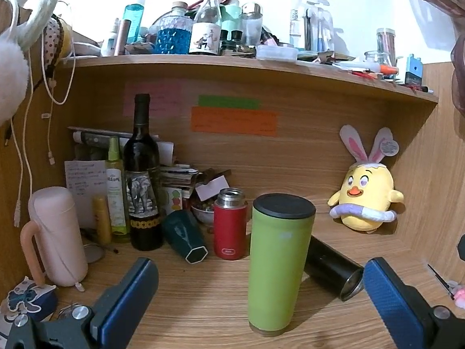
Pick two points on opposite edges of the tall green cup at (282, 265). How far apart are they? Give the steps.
Physical size: about 6.0 cm
Endpoints: (249, 259), (303, 269)
Size in the image = sqrt((303 - 249)^2 + (269 - 259)^2) = 55 px
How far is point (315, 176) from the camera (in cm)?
67.8
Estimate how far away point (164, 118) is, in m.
0.557
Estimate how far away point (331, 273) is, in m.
0.362
